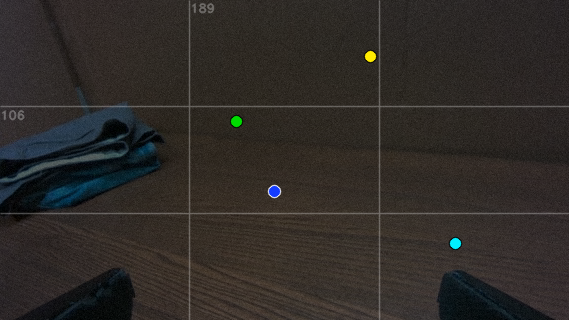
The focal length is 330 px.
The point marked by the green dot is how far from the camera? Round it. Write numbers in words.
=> seventy-four centimetres
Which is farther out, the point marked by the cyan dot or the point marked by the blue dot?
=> the point marked by the blue dot
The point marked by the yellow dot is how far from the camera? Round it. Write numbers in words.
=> fifty-five centimetres
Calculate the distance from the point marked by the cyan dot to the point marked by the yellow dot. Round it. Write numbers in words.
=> thirty-three centimetres
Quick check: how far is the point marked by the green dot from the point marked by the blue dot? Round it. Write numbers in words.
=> twenty-eight centimetres
